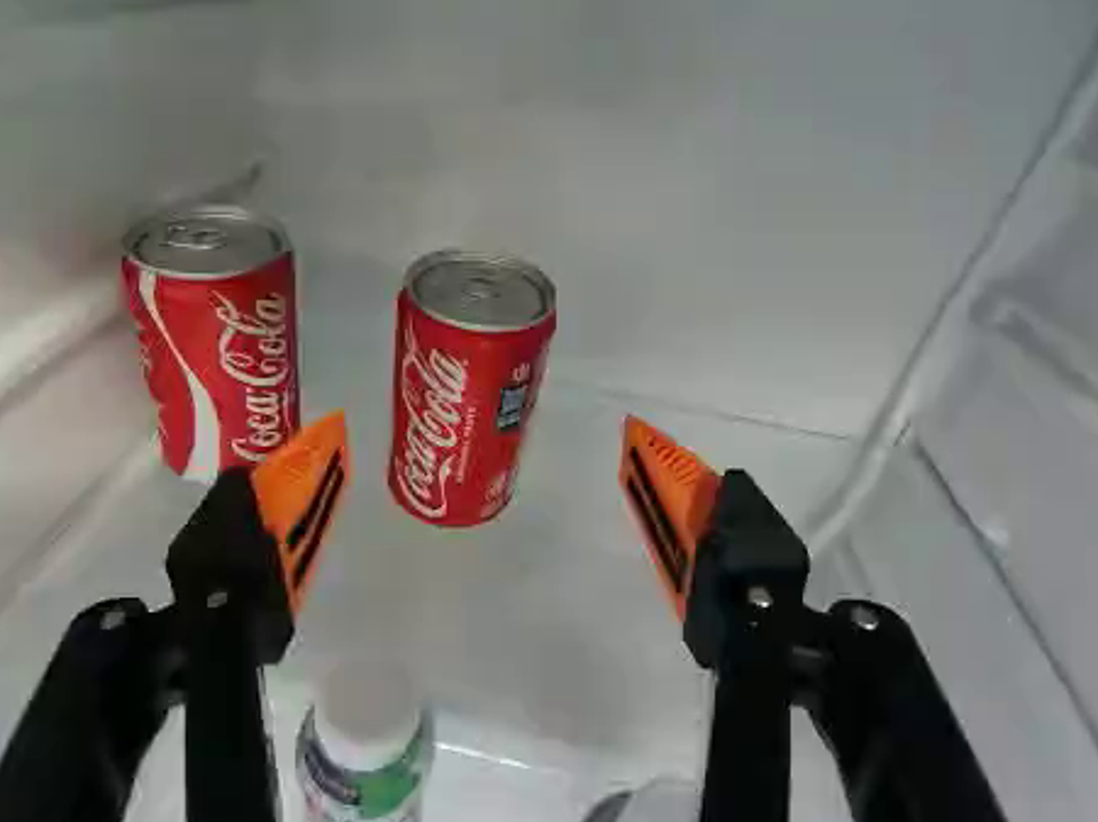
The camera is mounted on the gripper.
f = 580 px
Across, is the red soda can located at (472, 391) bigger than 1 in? Yep.
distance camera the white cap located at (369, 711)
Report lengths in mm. 216 mm.
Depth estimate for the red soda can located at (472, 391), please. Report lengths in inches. 8 in.
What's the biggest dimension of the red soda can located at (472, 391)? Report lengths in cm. 11 cm.
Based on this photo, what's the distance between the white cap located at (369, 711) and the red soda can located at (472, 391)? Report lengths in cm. 13 cm.
